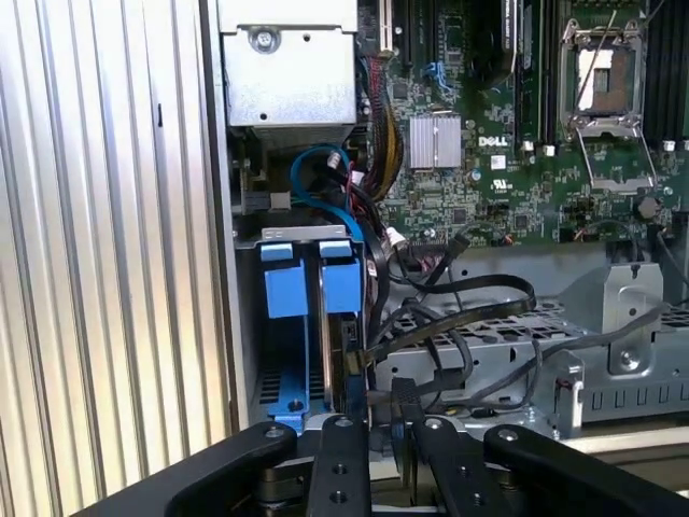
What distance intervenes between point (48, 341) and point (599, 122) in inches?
20.23

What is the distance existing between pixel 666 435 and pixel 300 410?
224 mm

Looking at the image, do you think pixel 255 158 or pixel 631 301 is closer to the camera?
pixel 255 158

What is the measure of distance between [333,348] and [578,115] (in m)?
0.30

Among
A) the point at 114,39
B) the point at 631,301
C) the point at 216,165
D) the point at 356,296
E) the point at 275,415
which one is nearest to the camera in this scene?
the point at 216,165

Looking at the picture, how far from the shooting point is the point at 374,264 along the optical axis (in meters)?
0.27

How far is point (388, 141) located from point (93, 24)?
10.31 inches

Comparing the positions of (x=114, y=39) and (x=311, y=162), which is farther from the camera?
(x=114, y=39)

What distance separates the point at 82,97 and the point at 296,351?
275 millimetres

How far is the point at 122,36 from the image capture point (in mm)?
342

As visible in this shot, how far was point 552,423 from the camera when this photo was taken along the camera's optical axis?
10.95 inches

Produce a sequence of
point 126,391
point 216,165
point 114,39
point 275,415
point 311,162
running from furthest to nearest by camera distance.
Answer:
1. point 126,391
2. point 114,39
3. point 311,162
4. point 275,415
5. point 216,165

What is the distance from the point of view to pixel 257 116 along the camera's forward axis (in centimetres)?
20.4

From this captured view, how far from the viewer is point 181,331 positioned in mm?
377

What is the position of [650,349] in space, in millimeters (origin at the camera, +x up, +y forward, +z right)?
(-66, 323, 234)

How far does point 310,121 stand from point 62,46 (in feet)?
0.87

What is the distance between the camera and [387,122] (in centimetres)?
27.9

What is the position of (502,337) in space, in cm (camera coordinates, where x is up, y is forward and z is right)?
(-5.7, 32.3, 11.9)

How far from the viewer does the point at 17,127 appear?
33.9 cm

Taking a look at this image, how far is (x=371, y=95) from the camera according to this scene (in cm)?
27.8

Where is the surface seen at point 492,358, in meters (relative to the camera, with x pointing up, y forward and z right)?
(-0.070, 0.310, 0.108)

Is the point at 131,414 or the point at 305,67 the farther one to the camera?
the point at 131,414

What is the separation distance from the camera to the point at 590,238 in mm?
390
